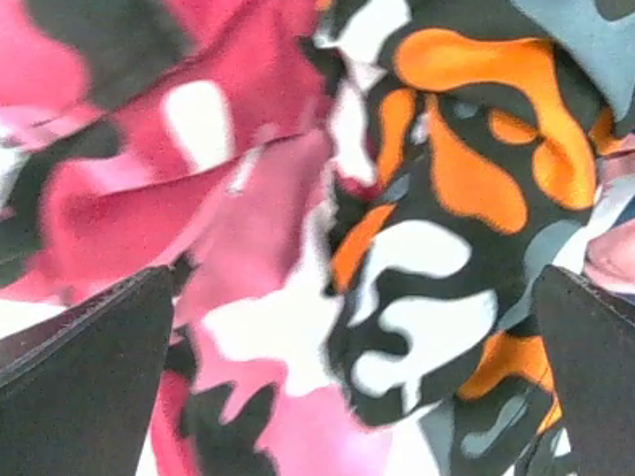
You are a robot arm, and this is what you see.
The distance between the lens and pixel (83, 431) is 10.5 centimeters.
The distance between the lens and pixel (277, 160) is 23.8 centimeters.
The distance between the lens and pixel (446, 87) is 17.3 centimeters.
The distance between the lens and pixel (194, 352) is 26.9 centimeters.
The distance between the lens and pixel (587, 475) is 11.8 centimeters.
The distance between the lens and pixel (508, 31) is 15.9 centimeters.
